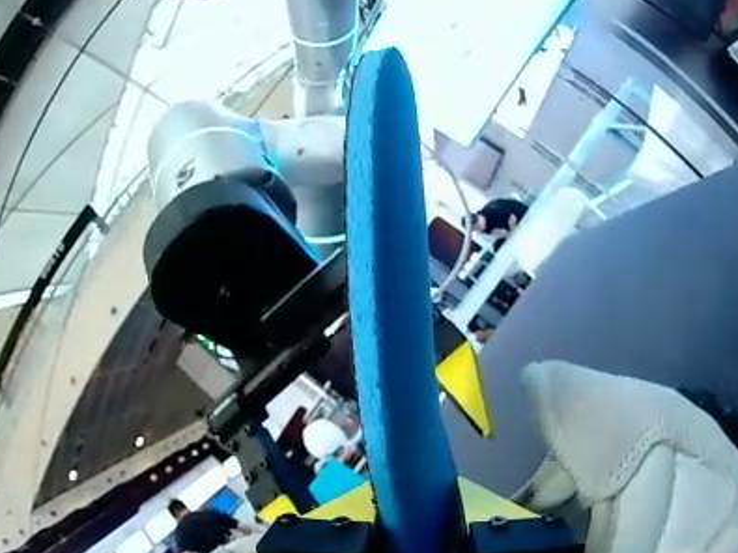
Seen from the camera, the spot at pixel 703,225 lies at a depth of 0.265 meters.
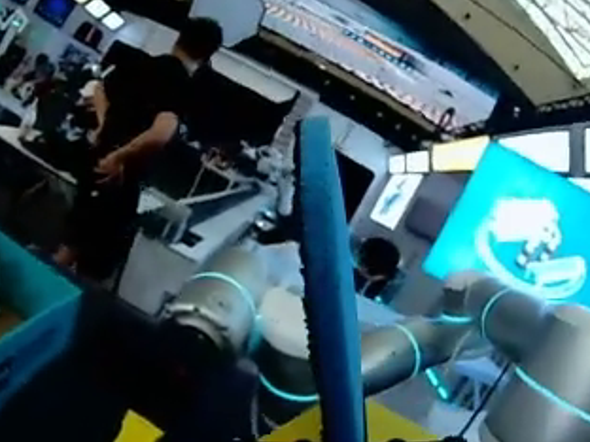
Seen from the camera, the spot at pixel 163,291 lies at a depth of 2.595 meters.
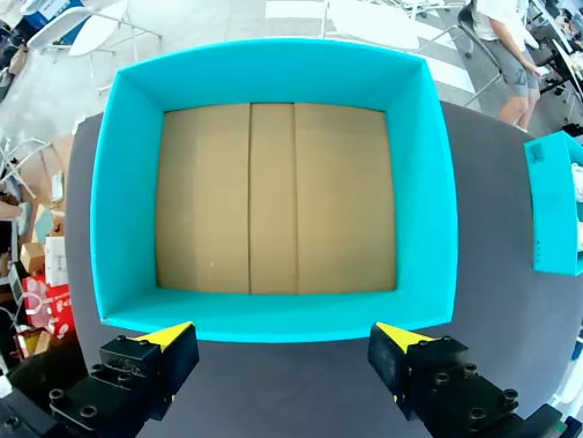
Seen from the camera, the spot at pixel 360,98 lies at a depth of 0.321 meters.
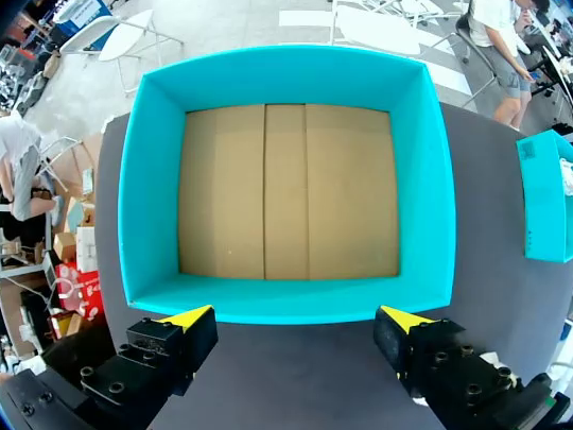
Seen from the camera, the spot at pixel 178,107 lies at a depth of 0.318 meters.
